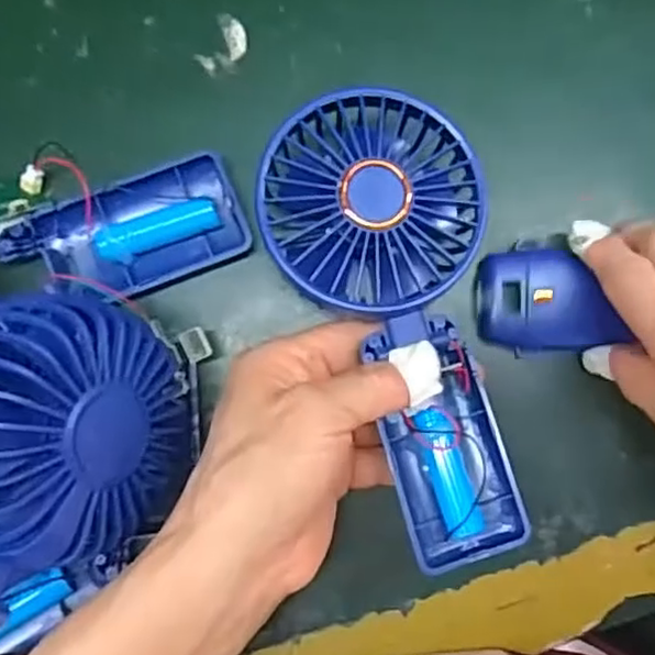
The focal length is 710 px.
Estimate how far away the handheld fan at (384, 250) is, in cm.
28.0
